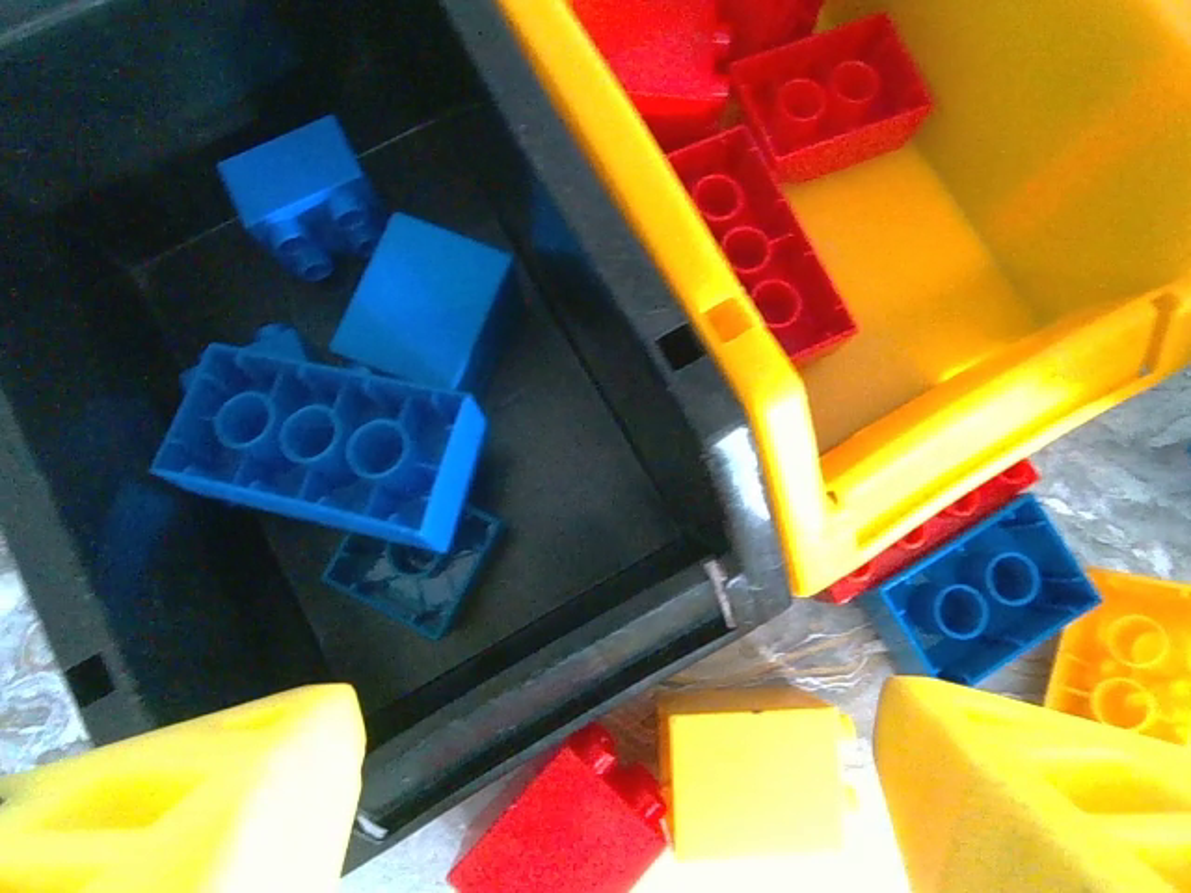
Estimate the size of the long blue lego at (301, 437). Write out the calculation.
Real size: about 6.7 cm
Endpoints: (179, 408), (472, 479)
Size in the image = sqrt((472 - 179)^2 + (479 - 408)^2) = 301 px
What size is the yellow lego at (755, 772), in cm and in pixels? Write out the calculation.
Real size: about 4.0 cm
Endpoints: (662, 776), (839, 770)
Size in the image = sqrt((839 - 662)^2 + (776 - 770)^2) = 177 px
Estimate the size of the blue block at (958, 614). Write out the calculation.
Real size: about 5.1 cm
Endpoints: (892, 655), (1067, 547)
Size in the image = sqrt((1067 - 892)^2 + (655 - 547)^2) = 206 px
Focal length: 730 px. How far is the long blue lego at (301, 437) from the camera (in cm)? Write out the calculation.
Depth = focal length * real size / size in the image = 730 * 6.7 / 301 = 16.2 cm
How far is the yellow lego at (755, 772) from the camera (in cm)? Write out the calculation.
Depth = focal length * real size / size in the image = 730 * 4.0 / 177 = 16.5 cm
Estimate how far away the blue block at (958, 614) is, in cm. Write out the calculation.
Depth = focal length * real size / size in the image = 730 * 5.1 / 206 = 18.1 cm
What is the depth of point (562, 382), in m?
0.205
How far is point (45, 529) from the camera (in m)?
0.121
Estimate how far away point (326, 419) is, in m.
0.163
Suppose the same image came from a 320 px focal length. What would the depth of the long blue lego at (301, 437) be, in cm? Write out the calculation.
Depth = focal length * real size / size in the image = 320 * 6.7 / 301 = 7.1 cm
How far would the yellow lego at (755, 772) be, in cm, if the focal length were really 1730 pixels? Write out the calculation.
Depth = focal length * real size / size in the image = 1730 * 4.0 / 177 = 39.1 cm
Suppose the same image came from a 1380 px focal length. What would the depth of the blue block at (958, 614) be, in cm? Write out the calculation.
Depth = focal length * real size / size in the image = 1380 * 5.1 / 206 = 34.2 cm
